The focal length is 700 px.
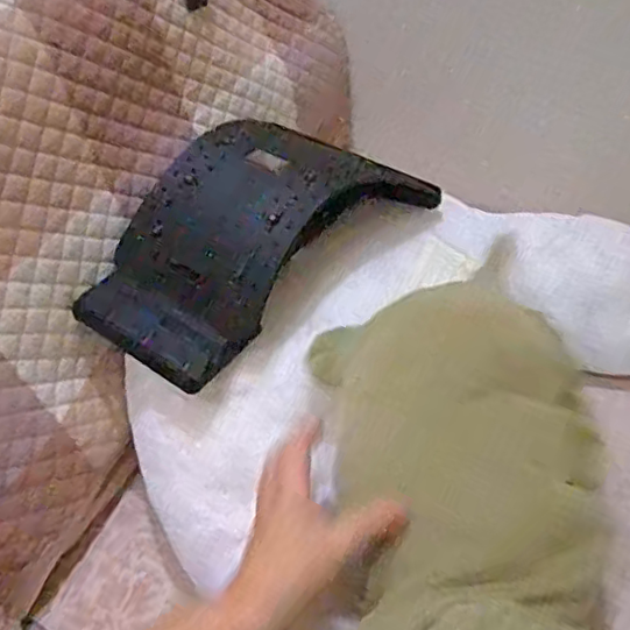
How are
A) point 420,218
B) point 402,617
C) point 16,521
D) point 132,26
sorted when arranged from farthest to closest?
point 420,218, point 132,26, point 16,521, point 402,617

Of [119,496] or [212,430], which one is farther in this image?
[119,496]

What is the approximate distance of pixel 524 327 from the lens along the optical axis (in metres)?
0.608

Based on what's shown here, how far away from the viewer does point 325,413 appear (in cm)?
59.3

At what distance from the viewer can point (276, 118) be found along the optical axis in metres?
0.921

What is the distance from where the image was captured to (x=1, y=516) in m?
0.614

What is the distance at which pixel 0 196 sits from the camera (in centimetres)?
58.2

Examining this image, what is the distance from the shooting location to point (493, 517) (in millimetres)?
543

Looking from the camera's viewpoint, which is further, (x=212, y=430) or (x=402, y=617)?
(x=212, y=430)

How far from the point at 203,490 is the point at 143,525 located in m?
0.151

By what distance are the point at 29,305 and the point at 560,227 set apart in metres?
0.661

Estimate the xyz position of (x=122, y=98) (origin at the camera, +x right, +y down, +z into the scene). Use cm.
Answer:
(-19.9, -22.4, 69.8)

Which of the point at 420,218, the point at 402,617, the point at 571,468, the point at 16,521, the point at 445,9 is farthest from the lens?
the point at 445,9

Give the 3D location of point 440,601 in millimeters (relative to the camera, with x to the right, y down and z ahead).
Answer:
(84, 194, 499)

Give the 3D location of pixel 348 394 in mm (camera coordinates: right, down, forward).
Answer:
(27, 66, 600)

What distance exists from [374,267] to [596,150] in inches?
25.70

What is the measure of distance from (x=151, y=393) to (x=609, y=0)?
3.236 feet

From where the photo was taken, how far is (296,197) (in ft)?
2.187

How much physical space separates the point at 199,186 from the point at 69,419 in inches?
10.32

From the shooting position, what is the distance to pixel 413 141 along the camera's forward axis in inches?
53.48

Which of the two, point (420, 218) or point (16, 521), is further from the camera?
point (420, 218)

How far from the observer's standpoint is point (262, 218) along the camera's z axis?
66.4cm

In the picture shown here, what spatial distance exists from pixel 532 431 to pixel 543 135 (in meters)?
0.835
